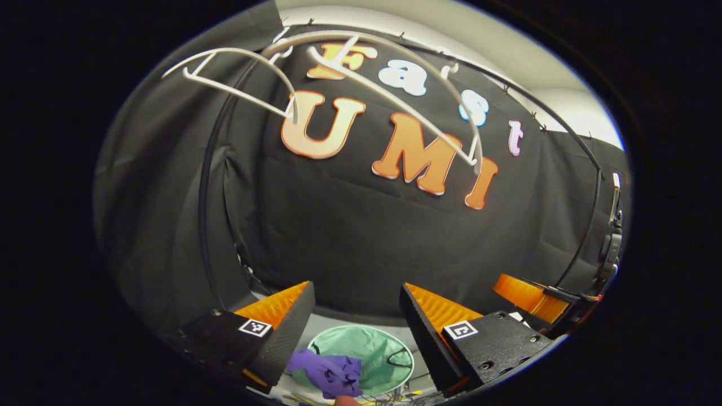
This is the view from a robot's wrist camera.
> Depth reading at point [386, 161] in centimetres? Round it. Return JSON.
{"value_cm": 69}
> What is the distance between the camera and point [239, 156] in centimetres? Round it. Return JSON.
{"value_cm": 63}
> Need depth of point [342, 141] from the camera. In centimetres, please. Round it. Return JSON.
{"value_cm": 66}
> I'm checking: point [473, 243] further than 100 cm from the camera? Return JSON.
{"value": false}
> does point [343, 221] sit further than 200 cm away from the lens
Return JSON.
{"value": false}
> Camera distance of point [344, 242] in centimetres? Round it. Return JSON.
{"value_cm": 79}
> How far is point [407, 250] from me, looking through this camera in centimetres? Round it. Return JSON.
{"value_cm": 81}
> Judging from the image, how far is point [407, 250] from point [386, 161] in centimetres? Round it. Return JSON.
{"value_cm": 47}
